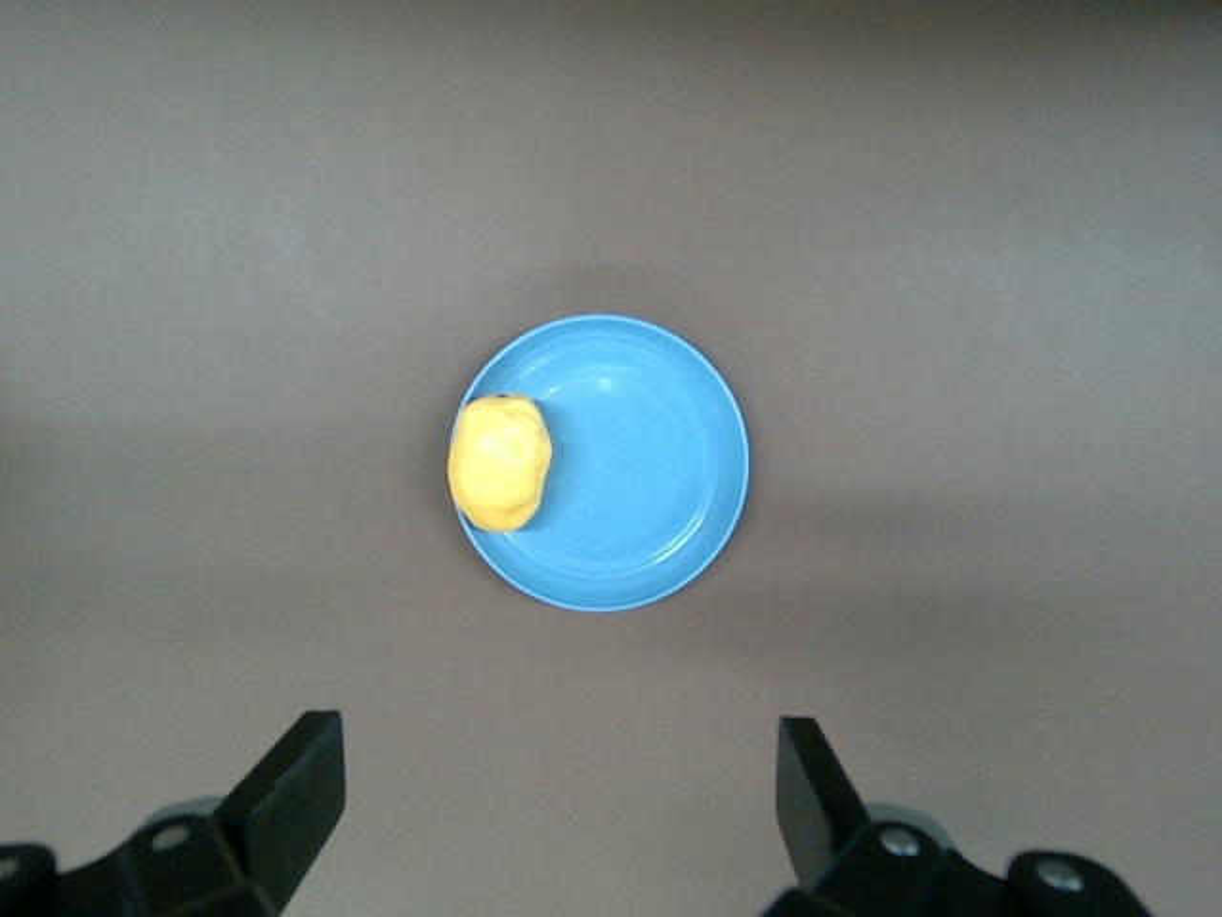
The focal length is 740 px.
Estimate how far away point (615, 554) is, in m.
0.510
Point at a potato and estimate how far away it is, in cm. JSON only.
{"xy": [501, 463], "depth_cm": 45.2}
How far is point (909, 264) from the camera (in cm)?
48.8
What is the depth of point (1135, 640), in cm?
51.9
